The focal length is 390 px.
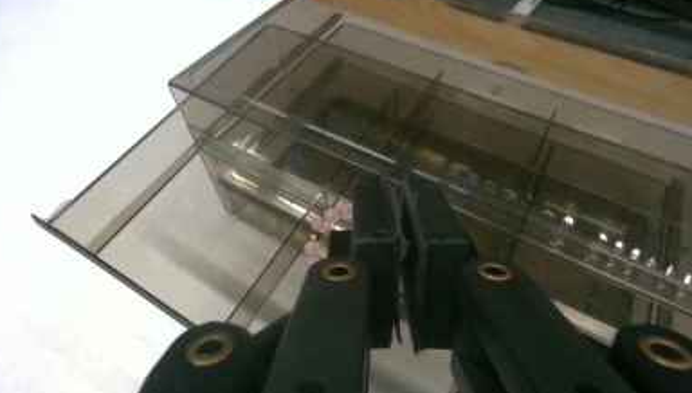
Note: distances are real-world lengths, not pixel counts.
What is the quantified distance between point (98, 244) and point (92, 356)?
0.087 m

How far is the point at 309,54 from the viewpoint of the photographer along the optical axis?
236mm

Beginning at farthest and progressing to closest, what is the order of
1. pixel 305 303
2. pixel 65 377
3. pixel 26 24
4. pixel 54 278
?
pixel 26 24 → pixel 54 278 → pixel 65 377 → pixel 305 303

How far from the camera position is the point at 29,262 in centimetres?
23.6

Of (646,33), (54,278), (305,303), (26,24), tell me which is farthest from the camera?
(646,33)

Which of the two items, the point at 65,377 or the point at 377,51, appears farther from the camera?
the point at 377,51

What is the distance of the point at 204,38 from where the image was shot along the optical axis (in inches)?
14.18

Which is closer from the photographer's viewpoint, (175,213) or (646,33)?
(175,213)

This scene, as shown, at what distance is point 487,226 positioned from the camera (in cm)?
12.5

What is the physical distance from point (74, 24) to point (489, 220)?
0.437 meters

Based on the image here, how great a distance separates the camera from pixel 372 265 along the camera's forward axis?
0.077 metres

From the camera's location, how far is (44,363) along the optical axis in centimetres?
20.3

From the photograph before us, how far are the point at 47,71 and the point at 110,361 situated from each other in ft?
0.892

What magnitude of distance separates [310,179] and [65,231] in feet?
0.300

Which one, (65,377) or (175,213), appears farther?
(175,213)

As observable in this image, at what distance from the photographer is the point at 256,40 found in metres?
0.194

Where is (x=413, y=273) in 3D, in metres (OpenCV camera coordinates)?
(0.014, 0.015, 0.079)

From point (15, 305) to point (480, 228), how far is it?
25.1cm

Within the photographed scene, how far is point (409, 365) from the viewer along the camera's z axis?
0.198 meters

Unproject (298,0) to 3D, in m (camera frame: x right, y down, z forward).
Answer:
(-0.026, -0.106, 0.210)

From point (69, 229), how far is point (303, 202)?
0.092m

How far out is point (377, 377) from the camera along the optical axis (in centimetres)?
19.5

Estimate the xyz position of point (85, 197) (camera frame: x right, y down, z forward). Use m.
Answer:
(-0.095, 0.000, 0.144)
